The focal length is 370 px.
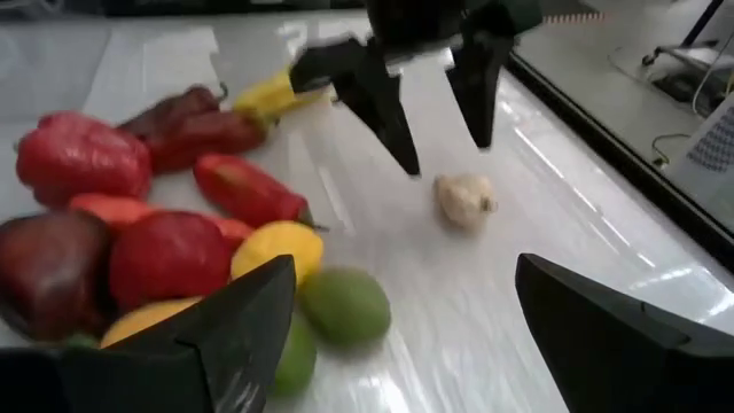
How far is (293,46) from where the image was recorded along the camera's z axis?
53.9 centimetres

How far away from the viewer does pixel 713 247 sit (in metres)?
0.334

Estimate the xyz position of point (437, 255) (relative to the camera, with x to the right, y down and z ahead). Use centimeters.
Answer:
(5.1, 3.7, 30.7)

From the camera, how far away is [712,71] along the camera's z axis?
2.492 meters

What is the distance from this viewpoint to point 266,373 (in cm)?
8.7

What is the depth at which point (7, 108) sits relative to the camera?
38.6 cm

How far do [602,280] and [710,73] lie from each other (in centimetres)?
316.2

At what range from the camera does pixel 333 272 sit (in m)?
0.249

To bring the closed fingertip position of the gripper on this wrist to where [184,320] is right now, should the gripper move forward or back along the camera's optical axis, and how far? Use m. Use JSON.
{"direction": "back", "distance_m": 0.041}

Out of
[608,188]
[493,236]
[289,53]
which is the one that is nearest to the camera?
[493,236]

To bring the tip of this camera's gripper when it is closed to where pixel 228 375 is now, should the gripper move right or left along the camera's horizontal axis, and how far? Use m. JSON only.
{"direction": "left", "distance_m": 0.038}

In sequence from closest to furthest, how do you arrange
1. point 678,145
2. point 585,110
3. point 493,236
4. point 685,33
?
1. point 493,236
2. point 585,110
3. point 678,145
4. point 685,33

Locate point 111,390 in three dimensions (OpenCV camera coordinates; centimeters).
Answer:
(-3.0, 2.1, 4.3)

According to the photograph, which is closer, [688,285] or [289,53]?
[688,285]

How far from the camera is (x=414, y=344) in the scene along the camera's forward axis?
0.832 ft

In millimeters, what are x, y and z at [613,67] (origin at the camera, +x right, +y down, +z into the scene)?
(1814, -1090, 2838)

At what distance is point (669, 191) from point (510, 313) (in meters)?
0.231

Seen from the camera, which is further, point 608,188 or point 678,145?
point 678,145

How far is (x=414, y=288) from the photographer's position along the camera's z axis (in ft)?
0.932

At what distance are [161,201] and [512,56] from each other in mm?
494

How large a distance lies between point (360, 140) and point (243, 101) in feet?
0.427

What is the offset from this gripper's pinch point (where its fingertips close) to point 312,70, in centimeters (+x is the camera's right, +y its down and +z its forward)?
(-4.8, -10.1, 11.2)

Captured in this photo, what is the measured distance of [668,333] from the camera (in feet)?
0.205

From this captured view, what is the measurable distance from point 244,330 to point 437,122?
1.303ft

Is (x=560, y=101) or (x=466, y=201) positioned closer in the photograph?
(x=466, y=201)

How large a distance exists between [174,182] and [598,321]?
1.143 feet

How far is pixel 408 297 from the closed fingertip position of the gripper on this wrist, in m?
0.176
